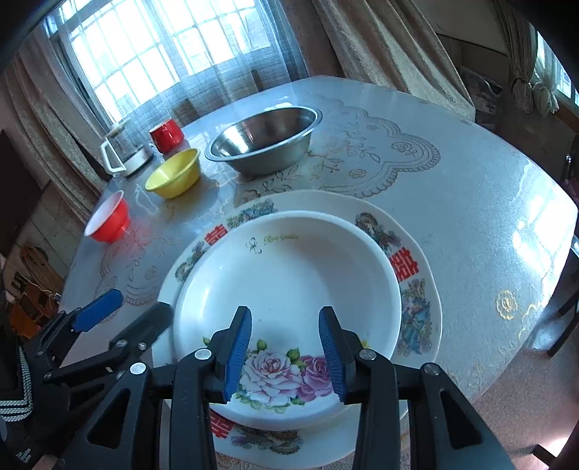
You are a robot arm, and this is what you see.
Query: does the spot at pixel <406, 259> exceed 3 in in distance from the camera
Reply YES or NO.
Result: YES
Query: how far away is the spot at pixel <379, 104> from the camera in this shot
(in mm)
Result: ~362 mm
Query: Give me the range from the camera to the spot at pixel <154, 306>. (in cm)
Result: ~12.4 cm
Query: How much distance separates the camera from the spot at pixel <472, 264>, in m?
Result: ~0.138 m
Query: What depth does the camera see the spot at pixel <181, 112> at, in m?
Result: ~0.868 m
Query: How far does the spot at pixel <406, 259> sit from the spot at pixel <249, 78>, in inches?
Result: ~44.8 in
